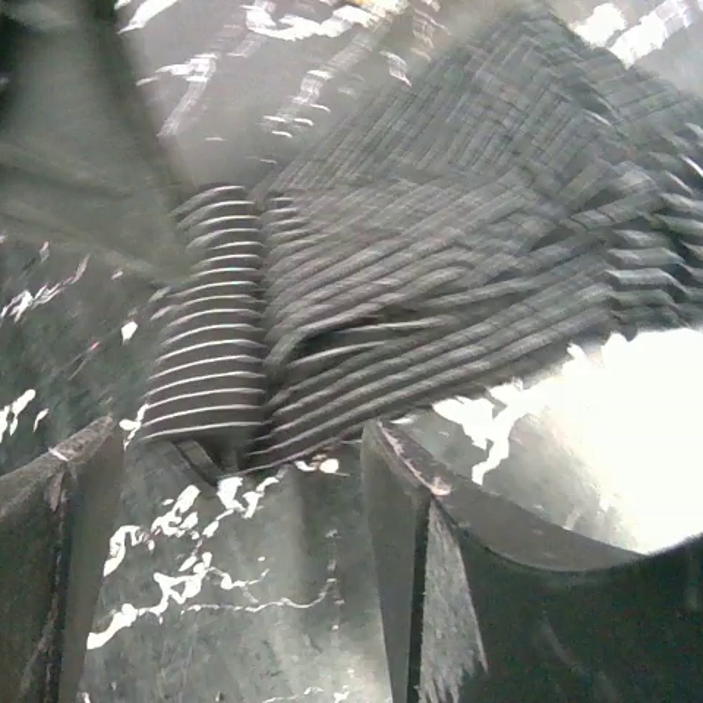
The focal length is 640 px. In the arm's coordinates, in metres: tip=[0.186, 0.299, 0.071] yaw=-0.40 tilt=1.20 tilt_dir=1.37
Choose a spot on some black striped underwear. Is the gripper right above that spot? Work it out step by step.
Black striped underwear: at (542, 205)
Where the gripper would land: (332, 460)
Gap right in the picture ≈ 0.071 m
Gap up in the picture ≈ 0.070 m
Picture right, in the arm's axes = (cos(yaw), sin(yaw)) = (cos(-0.40), sin(-0.40)) = (0.921, -0.389)
Picture up, in the arm's axes = (-sin(yaw), cos(yaw)) = (0.389, 0.921)
Move = gap right × picture right + gap up × picture up = 0.071 × (0.921, -0.389) + 0.070 × (0.389, 0.921) = (0.093, 0.037) m
Target = tip + move = (0.186, 0.299) + (0.093, 0.037) = (0.279, 0.336) m
Length of the move = √(0.093² + 0.037²) = 0.100 m
Lined up (within 0.02 m)? 0.100 ≥ 0.02, so no
